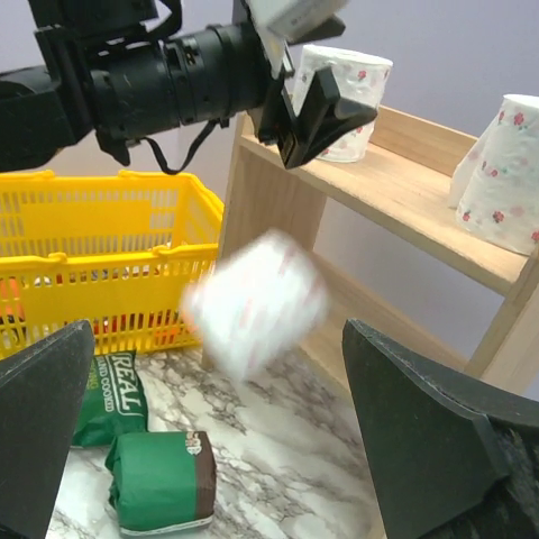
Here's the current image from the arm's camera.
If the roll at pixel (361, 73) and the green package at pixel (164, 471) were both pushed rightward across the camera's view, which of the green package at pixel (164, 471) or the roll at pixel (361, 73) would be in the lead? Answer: the roll
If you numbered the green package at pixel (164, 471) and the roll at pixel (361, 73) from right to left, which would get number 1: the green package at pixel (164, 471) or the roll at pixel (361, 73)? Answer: the roll
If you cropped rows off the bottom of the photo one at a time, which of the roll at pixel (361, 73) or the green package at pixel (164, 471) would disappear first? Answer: the green package
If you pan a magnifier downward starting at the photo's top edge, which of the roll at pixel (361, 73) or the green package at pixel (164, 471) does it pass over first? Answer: the roll
